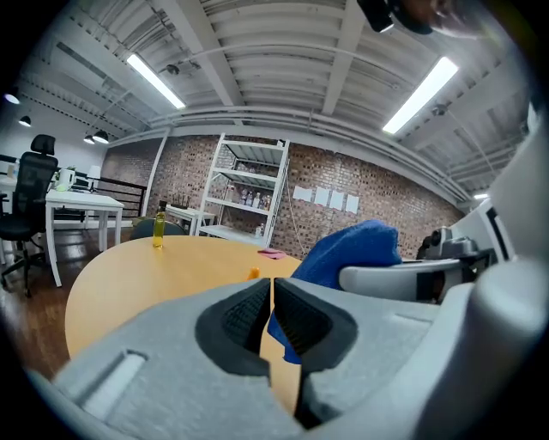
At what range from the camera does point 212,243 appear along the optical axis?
0.75 m

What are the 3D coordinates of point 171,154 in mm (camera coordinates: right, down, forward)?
(-2396, -1455, 2394)

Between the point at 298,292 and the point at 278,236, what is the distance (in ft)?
6.81

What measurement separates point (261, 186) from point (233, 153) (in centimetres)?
72.9

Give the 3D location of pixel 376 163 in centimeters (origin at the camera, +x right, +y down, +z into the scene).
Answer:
(193.3, -100.5, 199.9)

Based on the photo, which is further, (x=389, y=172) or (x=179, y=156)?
(x=179, y=156)

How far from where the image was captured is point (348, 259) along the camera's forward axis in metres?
0.10

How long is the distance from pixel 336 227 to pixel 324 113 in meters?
1.84

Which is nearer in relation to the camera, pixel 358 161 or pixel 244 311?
pixel 244 311

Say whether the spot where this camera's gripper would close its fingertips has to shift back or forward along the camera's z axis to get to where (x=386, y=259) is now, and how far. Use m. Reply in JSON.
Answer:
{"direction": "back", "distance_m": 0.030}

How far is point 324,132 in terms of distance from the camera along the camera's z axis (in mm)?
2034

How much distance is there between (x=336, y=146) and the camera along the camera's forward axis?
207.8 centimetres

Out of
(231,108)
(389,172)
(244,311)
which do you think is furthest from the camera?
(389,172)

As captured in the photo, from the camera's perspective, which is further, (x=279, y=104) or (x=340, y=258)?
(x=279, y=104)

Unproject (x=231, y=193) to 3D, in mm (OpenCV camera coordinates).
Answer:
(-603, -316, 1739)

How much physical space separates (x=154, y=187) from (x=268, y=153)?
2858mm

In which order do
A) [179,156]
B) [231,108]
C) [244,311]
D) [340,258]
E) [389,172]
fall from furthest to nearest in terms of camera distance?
[179,156], [389,172], [231,108], [340,258], [244,311]

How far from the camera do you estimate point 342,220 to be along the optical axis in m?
2.06

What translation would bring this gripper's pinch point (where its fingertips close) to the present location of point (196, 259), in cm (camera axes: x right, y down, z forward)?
(-33.9, 12.8, 38.1)

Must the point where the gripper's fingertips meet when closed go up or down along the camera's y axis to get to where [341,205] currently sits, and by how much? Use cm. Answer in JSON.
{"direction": "up", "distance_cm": 23.5}

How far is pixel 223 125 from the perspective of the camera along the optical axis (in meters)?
2.29

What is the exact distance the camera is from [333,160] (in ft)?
6.83

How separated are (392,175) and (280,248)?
2.60 meters

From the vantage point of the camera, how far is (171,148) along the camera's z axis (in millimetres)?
2399

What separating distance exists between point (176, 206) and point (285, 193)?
6.062ft

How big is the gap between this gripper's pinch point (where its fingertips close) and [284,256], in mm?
760

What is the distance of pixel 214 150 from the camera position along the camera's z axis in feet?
7.54
